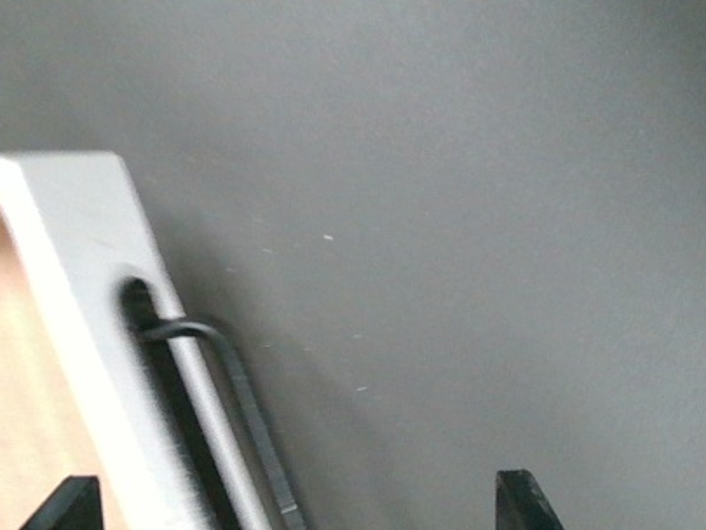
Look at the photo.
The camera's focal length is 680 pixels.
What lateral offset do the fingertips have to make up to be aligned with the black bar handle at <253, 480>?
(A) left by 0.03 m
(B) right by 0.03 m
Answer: A
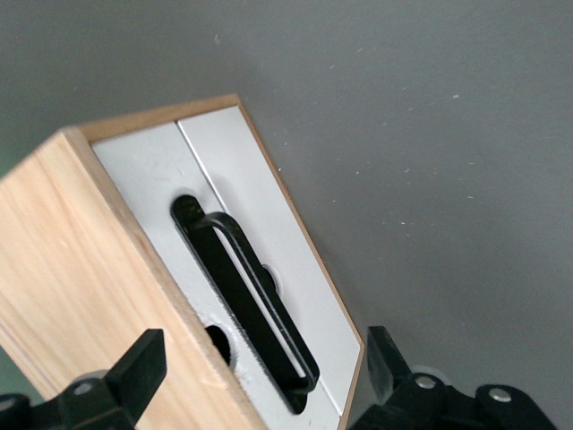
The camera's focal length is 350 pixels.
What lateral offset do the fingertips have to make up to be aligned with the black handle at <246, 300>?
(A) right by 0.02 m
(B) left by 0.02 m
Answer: B
